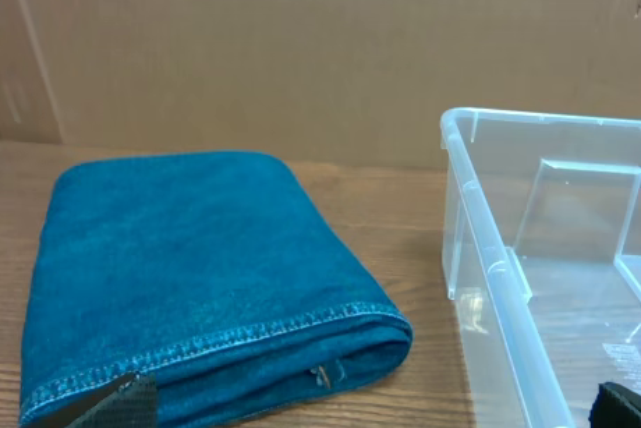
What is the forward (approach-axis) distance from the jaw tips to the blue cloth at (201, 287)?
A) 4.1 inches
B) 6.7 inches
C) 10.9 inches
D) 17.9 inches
B
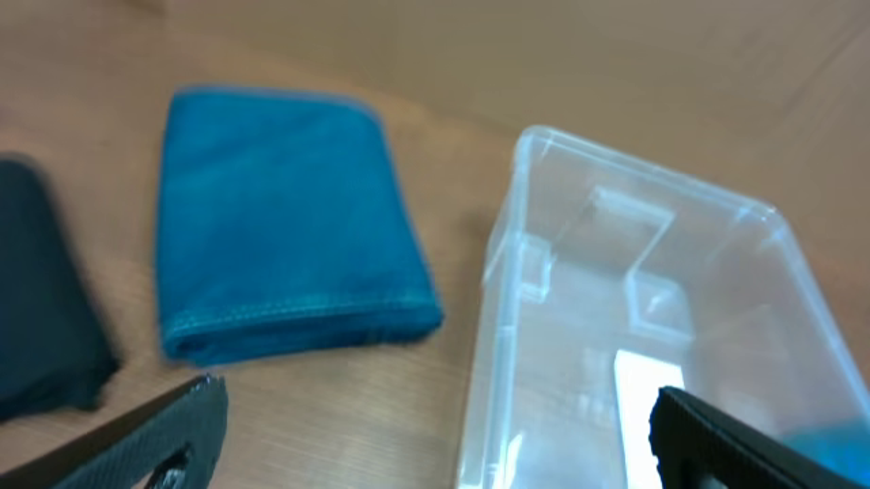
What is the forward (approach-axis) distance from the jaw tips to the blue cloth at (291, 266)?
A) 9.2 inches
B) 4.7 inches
A
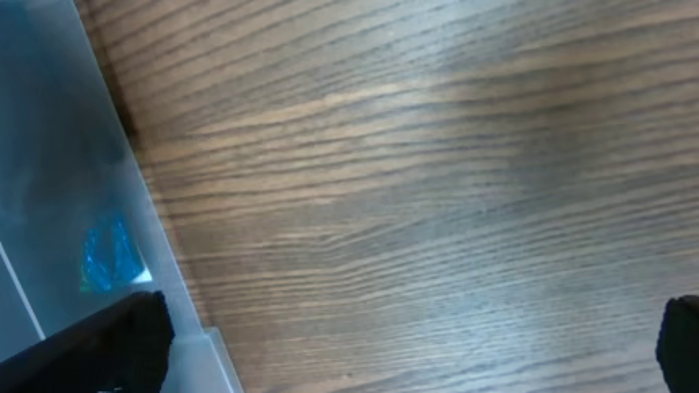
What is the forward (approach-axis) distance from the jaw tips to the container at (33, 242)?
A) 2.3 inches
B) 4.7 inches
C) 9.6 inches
B
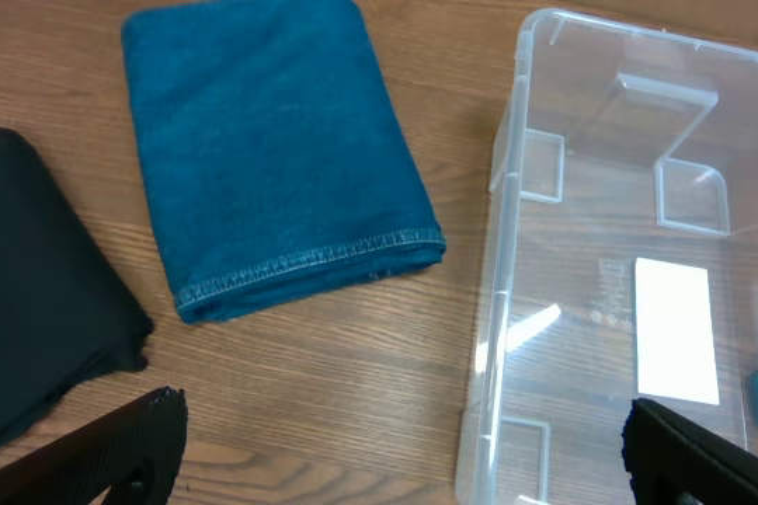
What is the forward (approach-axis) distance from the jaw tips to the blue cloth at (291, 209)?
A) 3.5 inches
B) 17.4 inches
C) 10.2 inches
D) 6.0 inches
C
